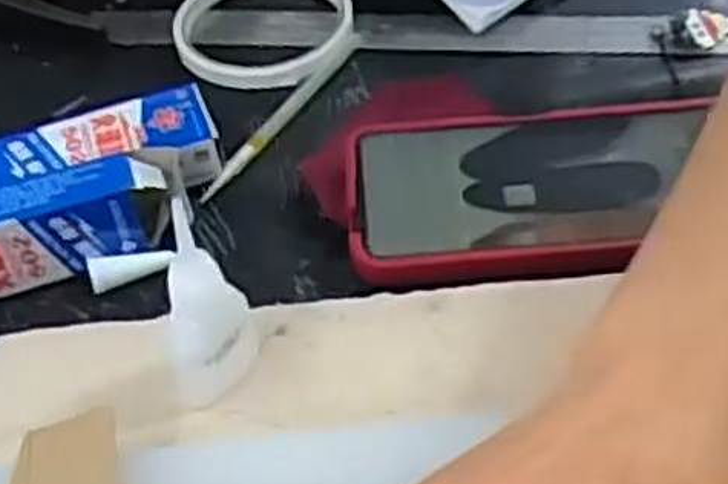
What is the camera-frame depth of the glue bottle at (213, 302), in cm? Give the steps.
Edge pixels: (183, 190), (183, 405)
Physical span across the line of sight ≈ 6.7 cm
Span in the image = 405 - 190 = 215 px
Focal length ≈ 1050 px
Distance from the camera = focal length · physical span / span in the image = 1050 · 6.7 / 215 = 32.7 cm
